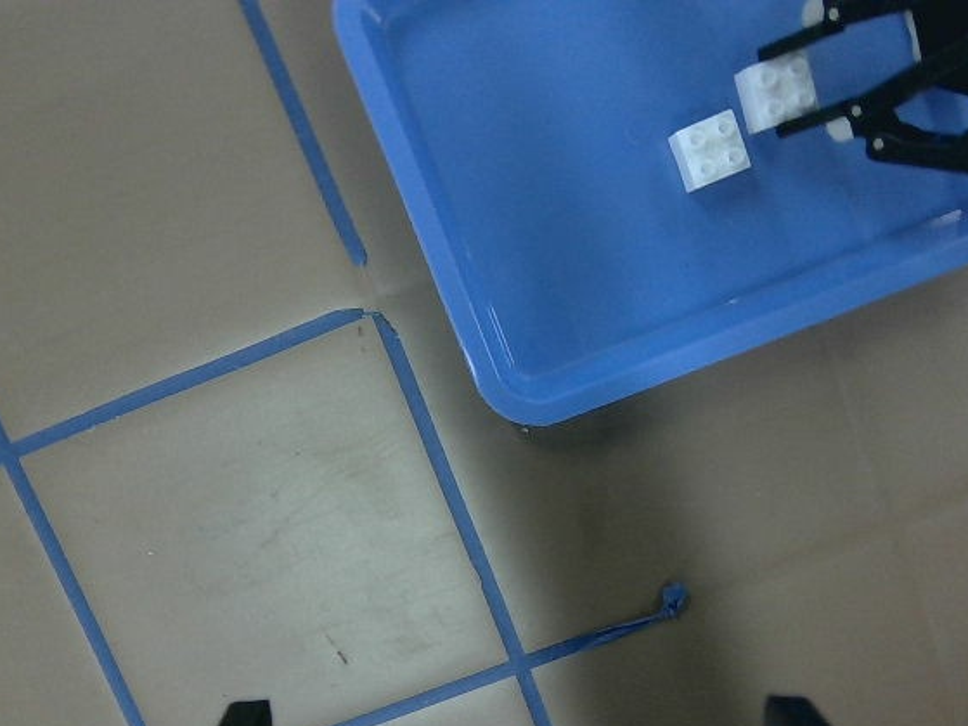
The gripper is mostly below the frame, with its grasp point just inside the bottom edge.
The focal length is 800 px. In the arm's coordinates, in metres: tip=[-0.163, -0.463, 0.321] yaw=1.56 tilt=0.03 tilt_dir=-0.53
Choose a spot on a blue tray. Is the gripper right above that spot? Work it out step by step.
Blue tray: pixel (591, 281)
Where the gripper would land: (488, 442)
Error right in the picture ~ 0.061 m
Error up in the picture ~ 0.097 m
Picture right, in the arm's axes = (cos(yaw), sin(yaw)) = (cos(1.56), sin(1.56)) = (0.011, 1.000)
Picture up, in the arm's axes = (-sin(yaw), cos(yaw)) = (-1.000, 0.011)
Move = error right * picture right + error up * picture up = 0.061 * (0.011, 1.000) + 0.097 * (-1.000, 0.011) = (-0.096, 0.062) m
New position = tip + move = (-0.163, -0.463) + (-0.096, 0.062) = (-0.259, -0.401) m
Distance to move = sqrt((-0.096)**2 + 0.062**2) = 0.114 m
Lined up (within 0.02 m)? 0.114 >= 0.02, so no
